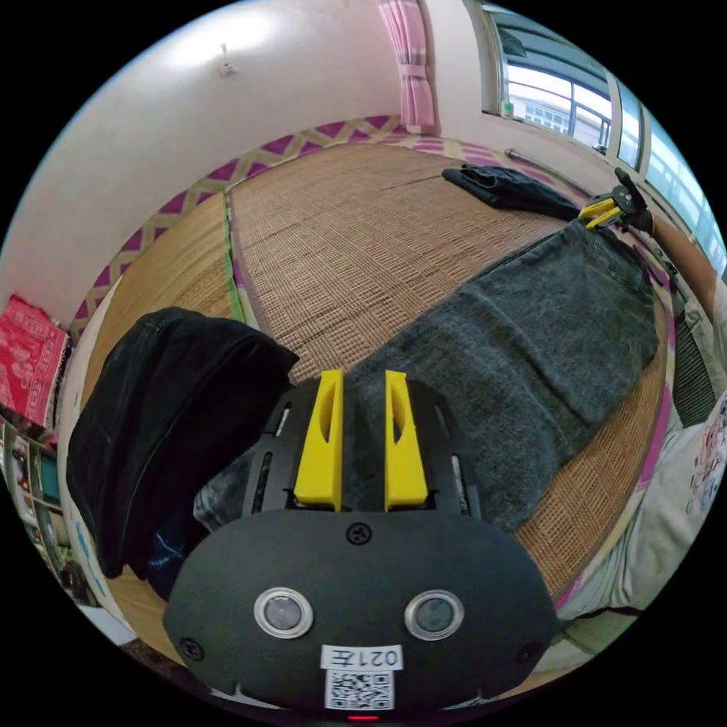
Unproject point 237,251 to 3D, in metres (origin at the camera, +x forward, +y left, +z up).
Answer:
(0.396, 0.299, 0.272)

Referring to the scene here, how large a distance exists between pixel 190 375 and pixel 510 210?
0.669m

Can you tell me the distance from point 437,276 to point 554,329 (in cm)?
18.0

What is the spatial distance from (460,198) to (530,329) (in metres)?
0.417

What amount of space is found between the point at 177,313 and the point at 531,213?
2.370 ft

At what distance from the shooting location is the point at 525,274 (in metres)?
0.260

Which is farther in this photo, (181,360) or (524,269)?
(524,269)

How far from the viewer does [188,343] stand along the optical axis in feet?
0.523

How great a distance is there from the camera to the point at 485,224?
1.104ft

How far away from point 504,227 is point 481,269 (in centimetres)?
19.0

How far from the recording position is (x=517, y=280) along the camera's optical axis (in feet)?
0.839

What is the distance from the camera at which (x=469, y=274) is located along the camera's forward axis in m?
0.272

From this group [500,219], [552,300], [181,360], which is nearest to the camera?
[181,360]

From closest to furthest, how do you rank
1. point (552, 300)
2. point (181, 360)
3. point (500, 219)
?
point (181, 360)
point (552, 300)
point (500, 219)

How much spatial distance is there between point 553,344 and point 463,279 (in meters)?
0.151

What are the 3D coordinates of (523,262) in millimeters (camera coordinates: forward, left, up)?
(268, -258, 176)

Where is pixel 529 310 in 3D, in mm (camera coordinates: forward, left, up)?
(230, -218, 79)

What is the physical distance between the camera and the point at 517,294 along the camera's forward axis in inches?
9.62

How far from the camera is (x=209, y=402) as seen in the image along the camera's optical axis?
16.0cm

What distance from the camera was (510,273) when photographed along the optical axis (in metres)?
0.262

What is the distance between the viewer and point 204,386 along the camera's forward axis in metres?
0.153
